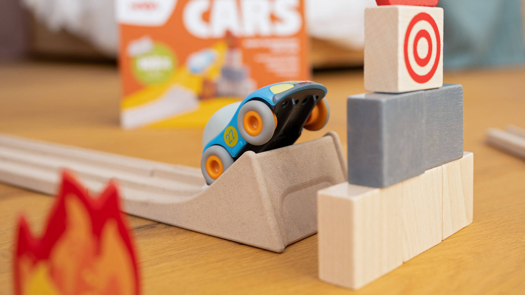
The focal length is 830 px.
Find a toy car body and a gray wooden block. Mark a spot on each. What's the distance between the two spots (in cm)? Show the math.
Toy car body: pixel (262, 124), depth ~ 37.4 cm
Gray wooden block: pixel (385, 137), depth ~ 33.7 cm
Offset in the image plane ~ 5.1 cm
Depth offset = 37.4 - 33.7 = 3.7 cm
Distance = sqrt(offset in the image plane**2 + depth offset**2) = sqrt(5.1**2 + 3.7**2) = 6.3 cm
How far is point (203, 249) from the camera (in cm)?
38.1
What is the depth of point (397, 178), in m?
0.346
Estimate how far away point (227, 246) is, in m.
0.384
